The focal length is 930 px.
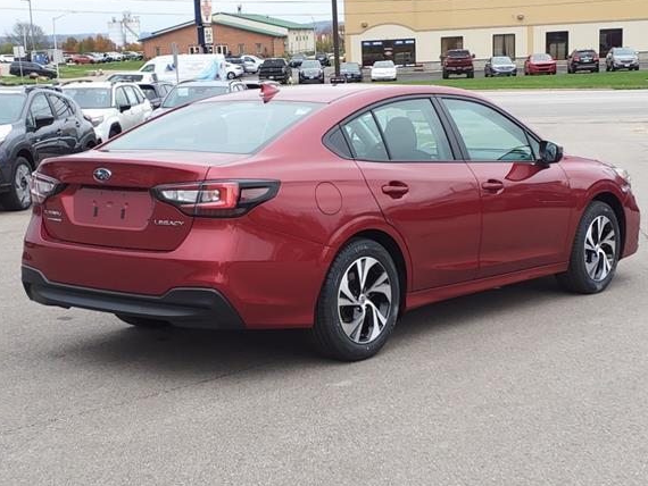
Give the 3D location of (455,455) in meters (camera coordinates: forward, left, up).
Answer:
(4.13, -0.58, -0.95)

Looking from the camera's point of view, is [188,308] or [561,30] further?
[561,30]

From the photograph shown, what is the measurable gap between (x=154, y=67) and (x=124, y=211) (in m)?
39.2

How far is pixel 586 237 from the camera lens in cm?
705

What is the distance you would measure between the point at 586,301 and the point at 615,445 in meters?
2.88

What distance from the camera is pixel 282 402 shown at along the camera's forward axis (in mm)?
4851

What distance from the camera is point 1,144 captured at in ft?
42.1

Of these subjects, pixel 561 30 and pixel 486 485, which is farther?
pixel 561 30

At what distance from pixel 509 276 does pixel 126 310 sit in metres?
2.78

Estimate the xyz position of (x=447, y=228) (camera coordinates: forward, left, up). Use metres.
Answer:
(5.92, -0.79, 0.09)

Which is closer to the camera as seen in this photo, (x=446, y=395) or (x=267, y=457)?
(x=267, y=457)

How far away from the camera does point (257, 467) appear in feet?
13.3

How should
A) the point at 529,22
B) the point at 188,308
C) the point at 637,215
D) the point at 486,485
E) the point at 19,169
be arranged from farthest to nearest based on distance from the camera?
the point at 529,22 → the point at 19,169 → the point at 637,215 → the point at 188,308 → the point at 486,485

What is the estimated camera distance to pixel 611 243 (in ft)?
24.1

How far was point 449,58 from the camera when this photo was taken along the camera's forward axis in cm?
6084

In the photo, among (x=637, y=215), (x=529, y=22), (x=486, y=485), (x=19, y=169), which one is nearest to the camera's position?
(x=486, y=485)

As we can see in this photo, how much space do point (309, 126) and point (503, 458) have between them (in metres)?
2.30

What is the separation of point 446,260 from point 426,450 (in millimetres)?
1976

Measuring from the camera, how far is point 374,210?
5.44 m

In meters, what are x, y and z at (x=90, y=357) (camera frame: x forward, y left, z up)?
(5.81, 1.47, -0.72)

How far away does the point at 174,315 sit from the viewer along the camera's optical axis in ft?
16.2

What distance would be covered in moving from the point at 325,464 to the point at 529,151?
137 inches

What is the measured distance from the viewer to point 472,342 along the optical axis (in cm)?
593
